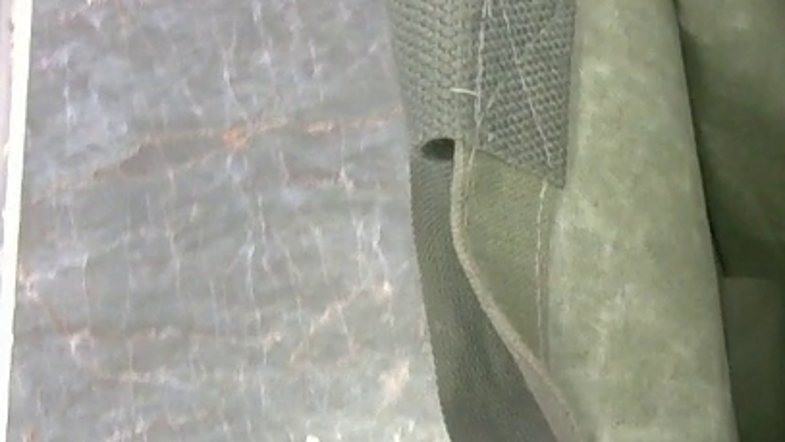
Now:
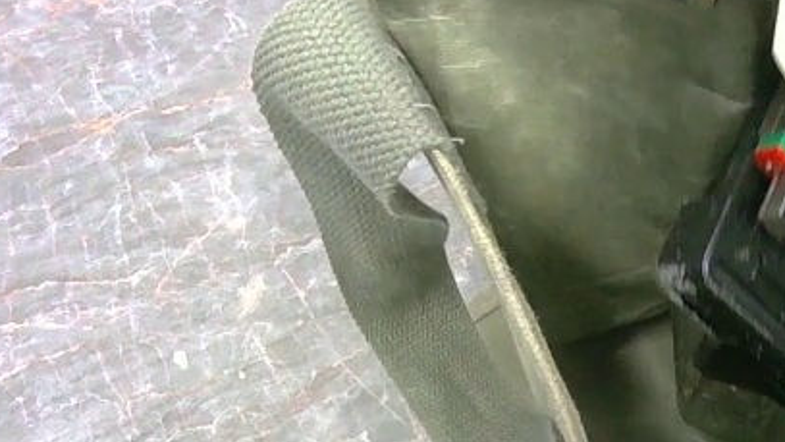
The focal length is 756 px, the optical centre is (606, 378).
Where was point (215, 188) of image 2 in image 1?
[361, 242]
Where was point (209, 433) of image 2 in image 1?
out of view
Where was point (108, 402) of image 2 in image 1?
out of view
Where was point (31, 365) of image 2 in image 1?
[154, 427]
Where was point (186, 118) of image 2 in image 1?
[332, 142]
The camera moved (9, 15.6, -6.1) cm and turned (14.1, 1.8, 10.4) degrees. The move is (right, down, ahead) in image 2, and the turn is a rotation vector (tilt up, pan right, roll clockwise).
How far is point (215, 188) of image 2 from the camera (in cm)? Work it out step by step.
Match in image 1: (361, 242)
Lens distortion: small
Without the rotation = (361, 242) rotated by (-14.1, -1.8, -10.4) degrees = (332, 477)
Shift in y = 477 - 188 = 289 px
Pixels from centre = 477 - 378 = 99 px
Depth = (focal length * move down - pixels from centre * move ahead) / shift = (756 * 15.6 - 99 * (-6.1)) / 289 = (11793.6 - (-603.9)) / 289 = 12397.5 / 289 = 42.9 cm
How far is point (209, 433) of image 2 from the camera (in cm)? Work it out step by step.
Match in image 1: out of view, so can't triangulate
Depth by eye ~ 38.7 cm
